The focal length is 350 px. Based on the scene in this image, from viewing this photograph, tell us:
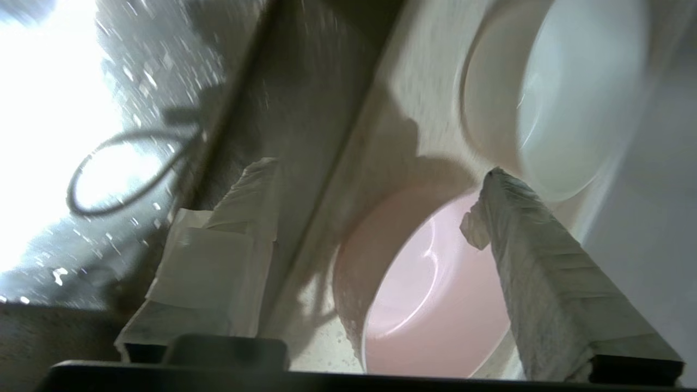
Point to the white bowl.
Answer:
(560, 93)

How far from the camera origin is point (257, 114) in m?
0.29

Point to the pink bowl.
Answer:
(430,294)
